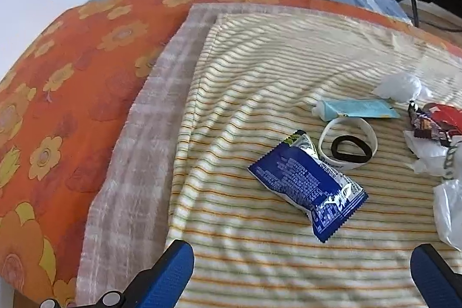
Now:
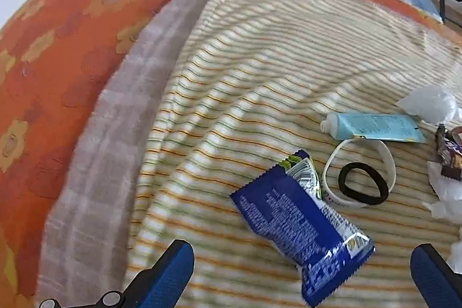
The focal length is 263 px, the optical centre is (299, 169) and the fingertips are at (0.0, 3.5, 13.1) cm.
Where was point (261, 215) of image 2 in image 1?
[274, 177]
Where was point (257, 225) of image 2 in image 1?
[272, 184]
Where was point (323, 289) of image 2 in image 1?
[330, 226]
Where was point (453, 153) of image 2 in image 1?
[422, 119]
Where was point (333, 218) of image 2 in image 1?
[330, 171]
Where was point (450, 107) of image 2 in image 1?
[415, 86]
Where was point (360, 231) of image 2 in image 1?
[353, 181]
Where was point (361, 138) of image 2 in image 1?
[344, 116]
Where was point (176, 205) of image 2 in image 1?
[207, 178]
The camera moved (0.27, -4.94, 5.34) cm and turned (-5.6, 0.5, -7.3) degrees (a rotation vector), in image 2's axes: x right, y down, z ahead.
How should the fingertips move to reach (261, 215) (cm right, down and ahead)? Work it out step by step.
Same point in image 1: (274, 177)
Lens distortion: small
With the camera's turn undone = (274, 177) rotated by (5.6, -0.5, 7.3) degrees = (272, 148)
Disparity in y = 148 − 215 = -67 px
Pixels from centre = 148 − 169 = -21 px
Depth = (focal length × move down − pixels from centre × move ahead) / disparity = (263 × (-4.94) − (-21) × 5.34) / (-67) = (-1299.22 − (-112.14)) / (-67) = -1187.08 / (-67) = 17.7 cm
Right of the camera ≈ -2.7 cm
Down from the camera ≈ 3.2 cm
From the fingertips = (right, down, depth) − fingertips = (-2.7, 3.2, 17.7) − (0.0, 3.5, 13.1) = (-2.7, -0.3, 4.6) cm
Is that point where the fingertips would close? no
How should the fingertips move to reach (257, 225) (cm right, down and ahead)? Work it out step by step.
Same point in image 1: (272, 184)
Lens distortion: small
With the camera's turn undone = (272, 184) rotated by (5.6, -0.5, 7.3) degrees = (270, 155)
Disparity in y = 155 − 225 = -70 px
Pixels from centre = 155 − 169 = -14 px
Depth = (focal length × move down − pixels from centre × move ahead) / disparity = (263 × (-4.94) − (-14) × 5.34) / (-70) = (-1299.22 − (-74.76)) / (-70) = -1224.46 / (-70) = 17.5 cm
Right of the camera = (x − centre x) × depth / focal length = (257 − 299) × 17.5 / 263 = -2.8 cm
Down from the camera = (y − centre y) × depth / focal length = (225 − 169) × 17.5 / 263 = 3.7 cm
From the fingertips = (right, down, depth) − fingertips = (-2.8, 3.7, 17.5) − (0.0, 3.5, 13.1) = (-2.8, 0.2, 4.4) cm
Is that point where the fingertips would close? no
